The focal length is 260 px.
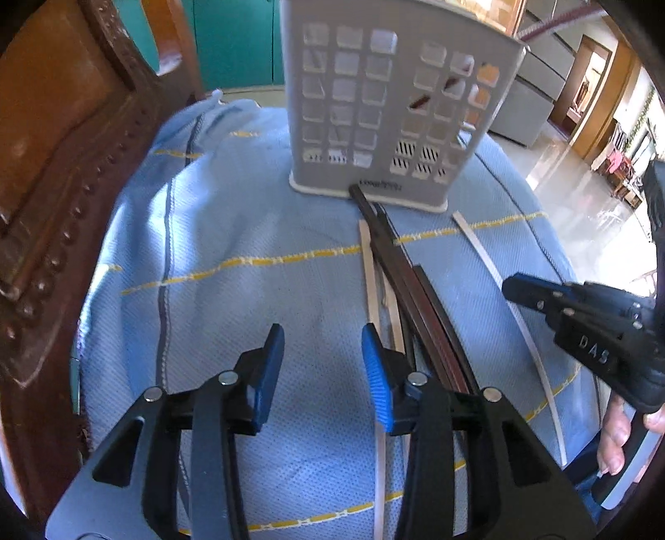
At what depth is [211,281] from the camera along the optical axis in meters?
0.143

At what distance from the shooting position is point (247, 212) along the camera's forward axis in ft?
0.570

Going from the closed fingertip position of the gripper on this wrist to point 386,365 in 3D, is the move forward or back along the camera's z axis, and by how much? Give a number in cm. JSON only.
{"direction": "back", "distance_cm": 4.7}

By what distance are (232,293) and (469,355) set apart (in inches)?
5.87

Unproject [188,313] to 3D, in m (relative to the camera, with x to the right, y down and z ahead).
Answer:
(-0.077, 0.026, 0.131)

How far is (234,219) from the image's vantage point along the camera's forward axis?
16.9 centimetres

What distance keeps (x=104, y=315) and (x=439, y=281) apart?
0.202 m

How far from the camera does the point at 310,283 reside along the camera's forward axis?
152mm

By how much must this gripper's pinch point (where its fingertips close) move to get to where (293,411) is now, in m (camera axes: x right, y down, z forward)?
(-0.014, 0.038, -0.015)

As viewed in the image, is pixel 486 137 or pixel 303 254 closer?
pixel 303 254

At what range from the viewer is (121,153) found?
10.2 cm

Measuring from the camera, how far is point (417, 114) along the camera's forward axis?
0.408 feet

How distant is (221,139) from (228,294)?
6.48 inches

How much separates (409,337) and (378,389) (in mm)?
68

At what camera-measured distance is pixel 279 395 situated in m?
0.119

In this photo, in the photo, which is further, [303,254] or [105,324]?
[303,254]

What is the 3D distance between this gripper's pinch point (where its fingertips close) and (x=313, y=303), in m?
0.022

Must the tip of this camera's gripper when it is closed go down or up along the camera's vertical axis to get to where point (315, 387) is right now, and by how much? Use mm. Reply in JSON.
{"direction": "down", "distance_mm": 27}

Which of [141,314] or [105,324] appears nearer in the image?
[105,324]

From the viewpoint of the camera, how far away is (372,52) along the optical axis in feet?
0.311

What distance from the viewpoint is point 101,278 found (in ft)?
0.342

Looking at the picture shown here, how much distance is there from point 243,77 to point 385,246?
147.3cm

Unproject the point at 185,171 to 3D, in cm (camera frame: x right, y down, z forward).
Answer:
(-11.8, -8.3, 18.6)

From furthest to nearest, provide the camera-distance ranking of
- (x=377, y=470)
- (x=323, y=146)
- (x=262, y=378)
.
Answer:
(x=323, y=146) → (x=377, y=470) → (x=262, y=378)

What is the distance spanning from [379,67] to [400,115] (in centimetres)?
3.4

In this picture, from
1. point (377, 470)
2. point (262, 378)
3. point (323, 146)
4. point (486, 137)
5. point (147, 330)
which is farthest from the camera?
point (486, 137)

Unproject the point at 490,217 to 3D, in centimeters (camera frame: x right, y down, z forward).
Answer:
(15.4, -4.6, 19.5)
